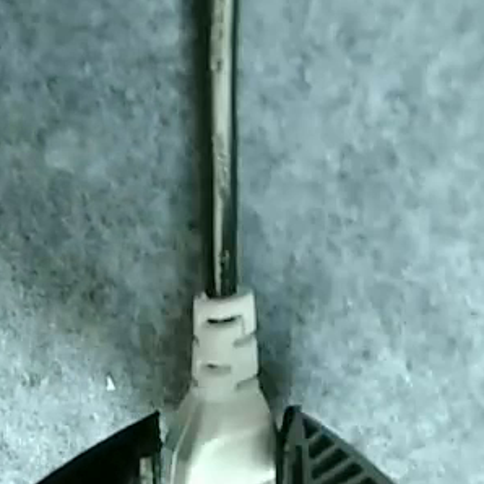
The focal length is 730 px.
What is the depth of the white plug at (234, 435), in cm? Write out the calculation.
Actual size ≈ 1.8 cm
Endpoints: (166, 435), (275, 435)
Apparent size = 275 − 166 = 109 px
Distance from the camera = focal length × actual size ÷ apparent size = 730 × 1.8 ÷ 109 = 12.1 cm
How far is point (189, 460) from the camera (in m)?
0.12
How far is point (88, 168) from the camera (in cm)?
11.6
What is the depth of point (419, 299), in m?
0.11
